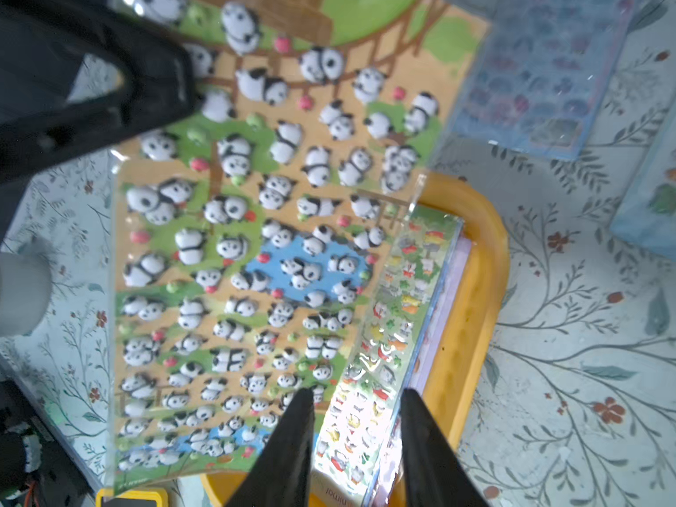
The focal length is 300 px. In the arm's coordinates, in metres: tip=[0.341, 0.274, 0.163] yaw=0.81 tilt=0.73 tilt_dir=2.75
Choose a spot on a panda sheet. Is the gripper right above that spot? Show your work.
Panda sheet: pixel (247, 251)
Spot straight below the gripper: (413, 350)
Offset right in the image: about -0.038 m
Offset up in the image: about 0.046 m
Image right, in the arm's axes = (cos(yaw), sin(yaw)) = (cos(0.81), sin(0.81)) = (0.689, 0.724)
Image up, in the arm's axes = (-sin(yaw), cos(yaw)) = (-0.724, 0.689)
Move = offset right * image right + offset up * image up = -0.038 * (0.689, 0.724) + 0.046 * (-0.724, 0.689) = (-0.059, 0.004) m
Goal = tip + move = (0.341, 0.274) + (-0.059, 0.004) = (0.282, 0.278) m
Distance to move = sqrt((-0.059)^2 + 0.004^2) = 0.059 m
Lined up (within 0.02 m)? 0.059 >= 0.02, so no
